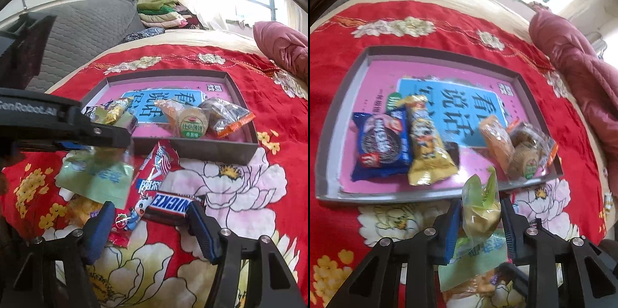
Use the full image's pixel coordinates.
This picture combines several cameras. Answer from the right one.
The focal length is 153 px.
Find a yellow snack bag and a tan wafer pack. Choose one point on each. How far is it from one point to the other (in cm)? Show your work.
Yellow snack bag: at (429, 147), depth ≈ 12.0 cm
Tan wafer pack: at (497, 140), depth ≈ 18.0 cm
Offset in the image plane ≈ 6.3 cm
Depth offset = 18.0 − 12.0 = 6.0 cm
Distance = √(offset in the image plane² + depth offset²) = √(6.3² + 6.0²) = 8.7 cm
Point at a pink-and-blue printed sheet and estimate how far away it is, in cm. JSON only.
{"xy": [461, 105], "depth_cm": 20.4}
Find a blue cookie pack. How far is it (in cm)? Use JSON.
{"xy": [382, 145], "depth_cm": 11.4}
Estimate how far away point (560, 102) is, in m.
0.41
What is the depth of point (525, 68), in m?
0.35
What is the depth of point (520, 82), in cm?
27.7
